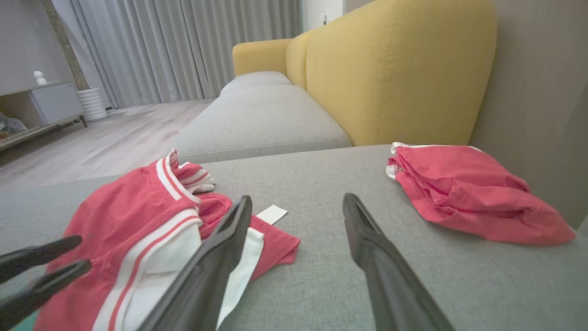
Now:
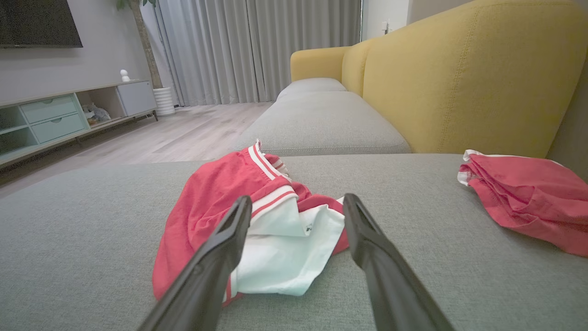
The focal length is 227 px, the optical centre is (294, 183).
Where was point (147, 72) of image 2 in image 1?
[68, 72]
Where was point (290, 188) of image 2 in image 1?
[192, 212]
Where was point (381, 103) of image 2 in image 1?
[322, 96]
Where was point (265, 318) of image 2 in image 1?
out of view
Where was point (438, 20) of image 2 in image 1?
[365, 11]
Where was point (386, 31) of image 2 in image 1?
[324, 22]
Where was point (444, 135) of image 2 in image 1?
[379, 126]
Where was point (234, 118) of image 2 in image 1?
[177, 118]
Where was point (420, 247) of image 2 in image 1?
[348, 255]
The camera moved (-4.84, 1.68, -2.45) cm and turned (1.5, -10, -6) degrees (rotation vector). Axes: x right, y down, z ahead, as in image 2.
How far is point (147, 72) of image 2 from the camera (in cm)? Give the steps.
In image 1: (68, 72)
Lens distortion: too large to triangulate
Estimated depth ≈ 308.3 cm
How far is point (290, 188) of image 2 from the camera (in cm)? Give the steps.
In image 1: (192, 212)
Lens distortion: small
Without the rotation = (192, 212) rotated by (-1.5, 10, 6) degrees = (234, 208)
Shift in x = 234 - 290 = -56 px
Pixels from centre = 234 - 294 = -60 px
Depth = (focal length · move right - pixels from centre · move ahead) / shift = (227 · (-4.84) - (-60) · (-2.45)) / (-56) = (-1098.68 - 147) / (-56) = -1245.68 / (-56) = 22.2 cm
